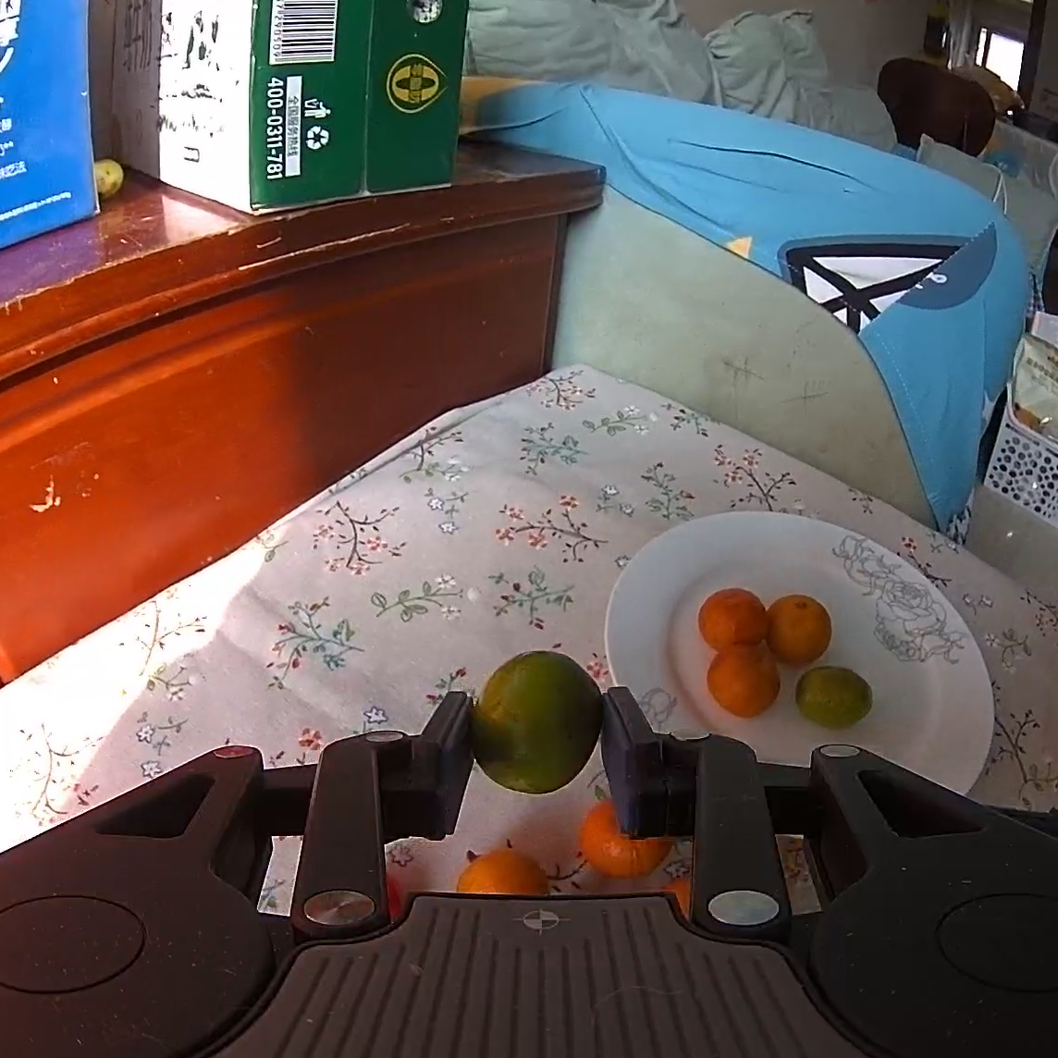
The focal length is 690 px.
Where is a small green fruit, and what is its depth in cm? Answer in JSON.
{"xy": [833, 697], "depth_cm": 27.8}
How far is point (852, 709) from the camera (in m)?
0.276
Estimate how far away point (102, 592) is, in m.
0.296
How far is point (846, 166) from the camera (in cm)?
34.3
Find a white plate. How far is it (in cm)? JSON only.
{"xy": [940, 734], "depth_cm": 28.2}
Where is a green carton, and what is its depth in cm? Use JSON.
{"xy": [319, 50], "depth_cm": 23.3}
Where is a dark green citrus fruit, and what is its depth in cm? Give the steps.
Location: (536, 720)
Endpoints: (504, 787), (568, 658)
Size in pixels = sqrt((568 - 504)^2 + (787 - 658)^2) = 144 px
Physical size ≈ 3.2 cm
Distance from the camera = focal length * physical size / size in pixels = 690 * 3.2 / 144 = 15.3 cm
